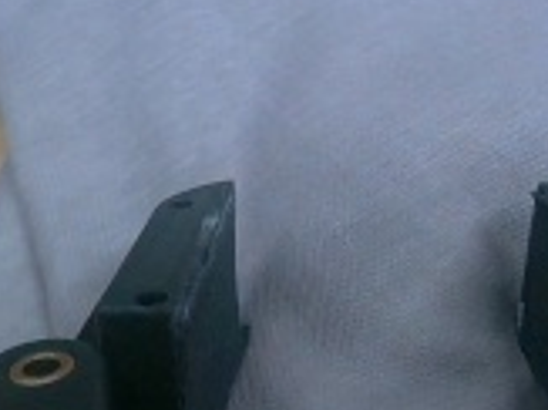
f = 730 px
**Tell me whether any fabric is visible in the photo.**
Yes, fabric is visible.

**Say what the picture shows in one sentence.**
The picture shows a close-up of the dark fingers of a gripper in front of a pale, slightly wrinkled cloth.

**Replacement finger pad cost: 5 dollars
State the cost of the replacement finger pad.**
5 dollars

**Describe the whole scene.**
Two dark gripper fingers reach in from the lower left and the right edge, with an open gap between them. Behind them, a pale, bluish-grey fabric with soft wrinkles fills most of the view. A small part of something yellowish or tan shows at the left edge.

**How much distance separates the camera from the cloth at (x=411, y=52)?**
Around 4.9 in.

